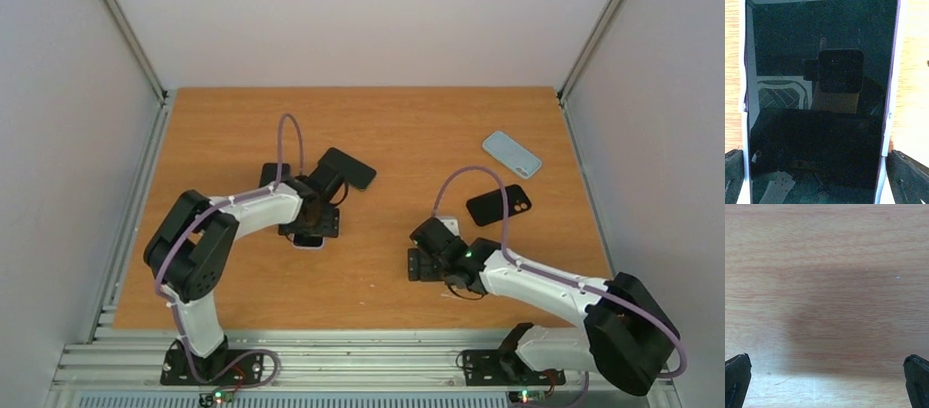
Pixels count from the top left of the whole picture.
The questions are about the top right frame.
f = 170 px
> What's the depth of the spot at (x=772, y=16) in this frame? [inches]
3.1 inches
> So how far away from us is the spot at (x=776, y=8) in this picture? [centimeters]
7.8 centimeters
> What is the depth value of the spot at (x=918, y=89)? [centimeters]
9.4 centimeters
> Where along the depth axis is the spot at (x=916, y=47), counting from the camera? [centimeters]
9.0 centimeters
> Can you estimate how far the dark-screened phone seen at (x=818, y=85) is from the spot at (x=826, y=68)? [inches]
0.4 inches
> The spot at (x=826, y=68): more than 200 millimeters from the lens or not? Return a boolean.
false
